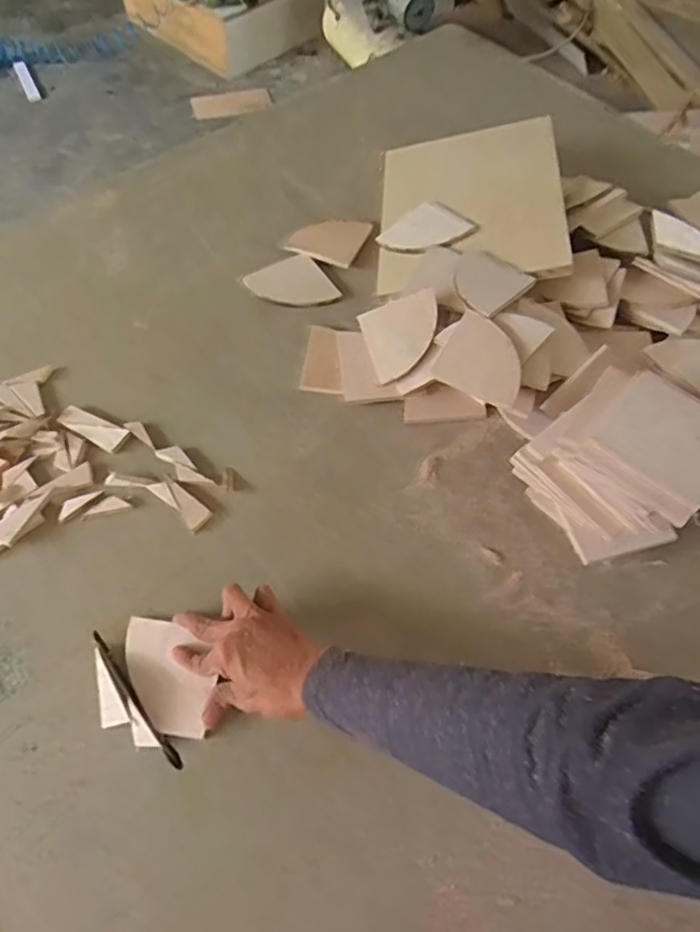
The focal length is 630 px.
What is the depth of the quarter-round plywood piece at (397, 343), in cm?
76.6
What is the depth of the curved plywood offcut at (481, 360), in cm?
72.0
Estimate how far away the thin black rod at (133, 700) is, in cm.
59.2
